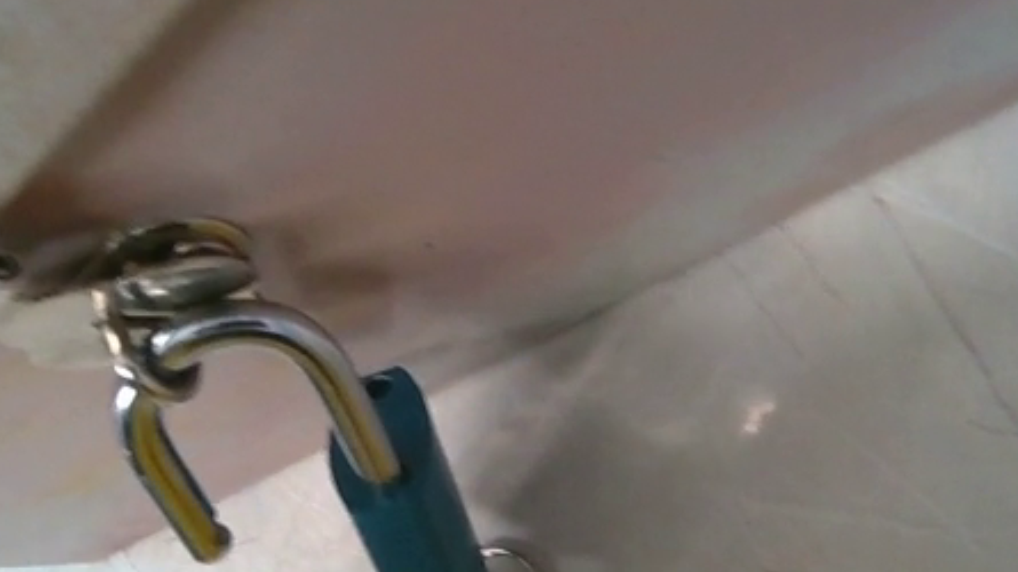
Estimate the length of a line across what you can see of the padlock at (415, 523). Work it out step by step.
Physical size ~ 1.2 cm
Edge pixels: (363, 544), (464, 505)
Size in pixels = sqrt((464 - 363)**2 + (544 - 505)**2) = 108 px
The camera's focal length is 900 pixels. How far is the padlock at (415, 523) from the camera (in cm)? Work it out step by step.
Distance = focal length * physical size / size in pixels = 900 * 1.2 / 108 = 10.0 cm
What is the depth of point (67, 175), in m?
0.066
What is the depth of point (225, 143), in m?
0.069
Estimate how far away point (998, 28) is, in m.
0.081
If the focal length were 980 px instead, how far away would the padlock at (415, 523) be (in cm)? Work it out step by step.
Distance = focal length * physical size / size in pixels = 980 * 1.2 / 108 = 10.9 cm
